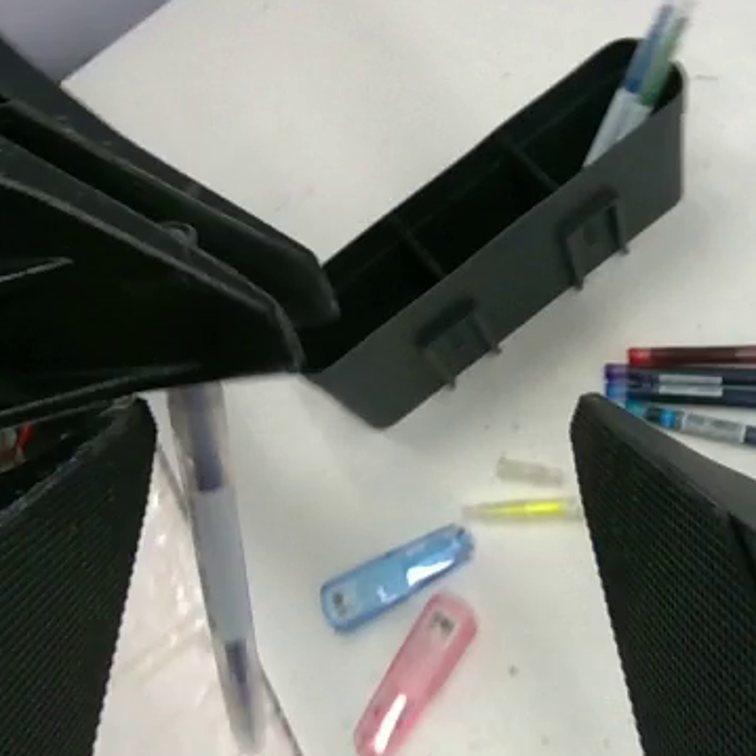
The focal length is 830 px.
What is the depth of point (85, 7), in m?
0.724
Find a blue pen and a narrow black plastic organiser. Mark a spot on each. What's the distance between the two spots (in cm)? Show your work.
Blue pen: pixel (363, 592), depth ~ 42.9 cm
Narrow black plastic organiser: pixel (508, 230), depth ~ 39.2 cm
Gap across the image ~ 19.7 cm
Depth gap = 42.9 - 39.2 = 3.7 cm
Straight-line distance = sqrt(gap across the image**2 + depth gap**2) = sqrt(19.7**2 + 3.7**2) = 20.0 cm
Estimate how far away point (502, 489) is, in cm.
44.1
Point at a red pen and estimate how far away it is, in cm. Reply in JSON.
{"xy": [677, 354], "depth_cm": 43.3}
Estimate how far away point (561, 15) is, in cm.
56.3
